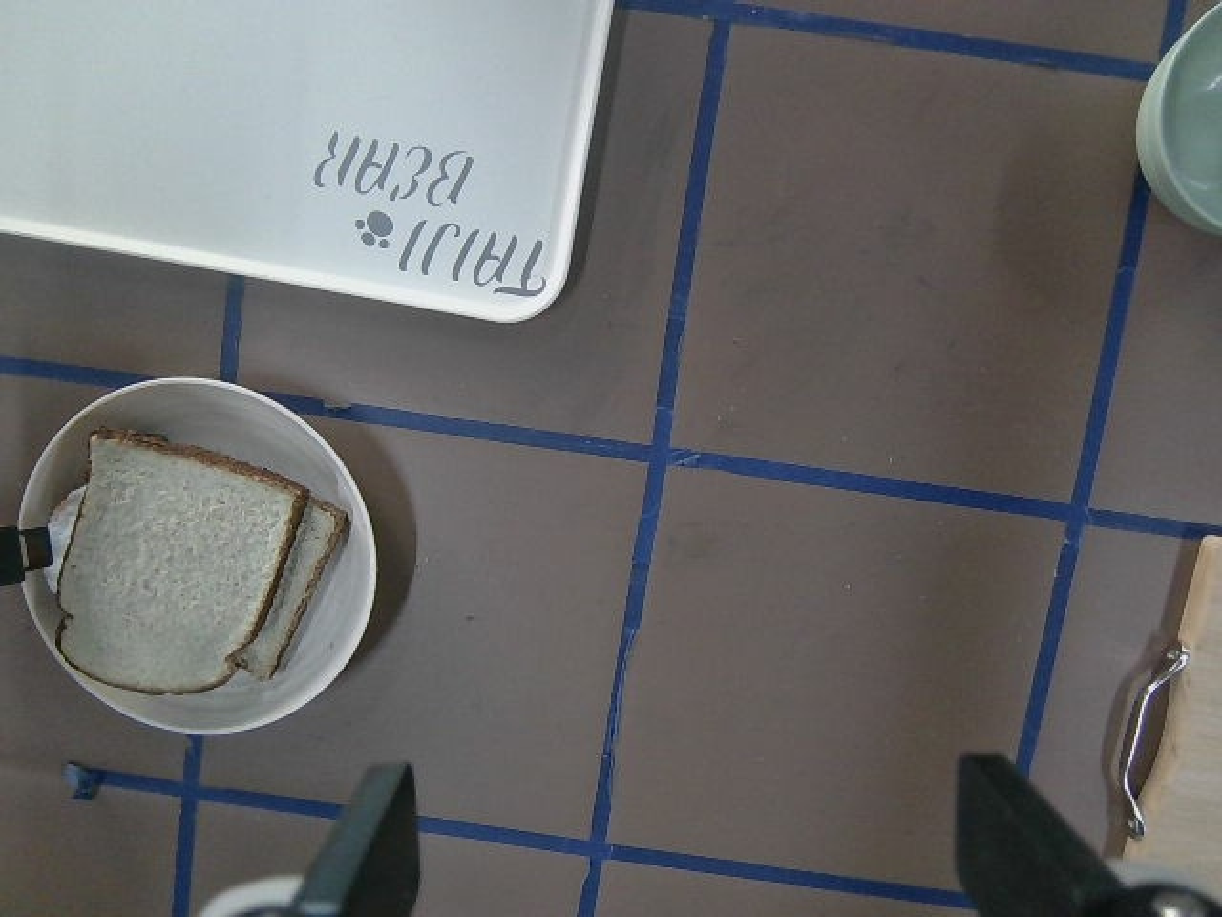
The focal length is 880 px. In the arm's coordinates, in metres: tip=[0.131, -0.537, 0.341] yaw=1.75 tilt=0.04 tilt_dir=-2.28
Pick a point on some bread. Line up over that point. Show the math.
Bread: at (184, 530)
Spot straight below the gripper: (653, 523)
Offset right in the image ≈ -0.250 m
Offset up in the image ≈ 0.005 m
Image right, in the arm's axes = (cos(yaw), sin(yaw)) = (cos(1.75), sin(1.75)) = (-0.178, 0.984)
Image up, in the arm's axes = (-sin(yaw), cos(yaw)) = (-0.984, -0.178)
Move = offset right × image right + offset up × image up = -0.250 × (-0.178, 0.984) + 0.005 × (-0.984, -0.178) = (0.040, -0.247) m
New position = tip + move = (0.131, -0.537) + (0.040, -0.247) = (0.171, -0.784) m
Distance to move = √(0.040² + (-0.247)²) = 0.250 m
Lined up to begin with (within 0.02 m)? 0.250 ≥ 0.02, so no
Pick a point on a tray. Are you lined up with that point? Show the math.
Tray: at (379, 151)
Spot straight below the gripper: (653, 523)
Offset right in the image ≈ -0.147 m
Offset up in the image ≈ 0.206 m
Image right, in the arm's axes = (cos(yaw), sin(yaw)) = (cos(1.75), sin(1.75)) = (-0.178, 0.984)
Image up, in the arm's axes = (-sin(yaw), cos(yaw)) = (-0.984, -0.178)
Move = offset right × image right + offset up × image up = -0.147 × (-0.178, 0.984) + 0.206 × (-0.984, -0.178) = (-0.177, -0.181) m
New position = tip + move = (0.131, -0.537) + (-0.177, -0.181) = (-0.046, -0.718) m
Distance to move = √((-0.177)² + (-0.181)²) = 0.253 m
Lined up (within 0.02 m)? 0.253 ≥ 0.02, so no
